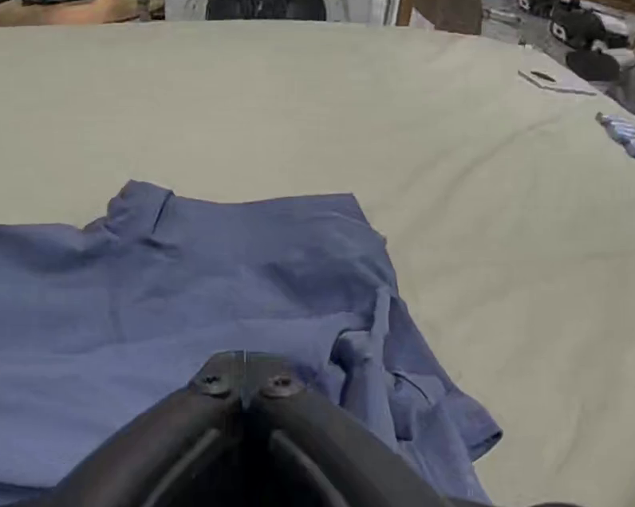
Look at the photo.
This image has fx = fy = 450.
- How far back from the lens is pixel [575, 467]? [mm] Just the number.
= 227
- From the camera's viewpoint, is pixel [618, 373] closer in than pixel [374, 207]? Reply YES or NO.
= YES
- Of pixel [557, 357] and pixel [281, 26], which one is farther from the camera?
= pixel [281, 26]
- How far back from the lens is pixel [464, 470]? [mm] Just the number.
= 203
- What's the distance from my viewpoint to pixel [310, 293]? [mm] Just the number.
= 278
- how far apart pixel [374, 207] and pixel [557, 357]
[mm] Just the number.
= 186
- Pixel [281, 26] is how far from pixel [618, 373]? [mm] Just the number.
= 781
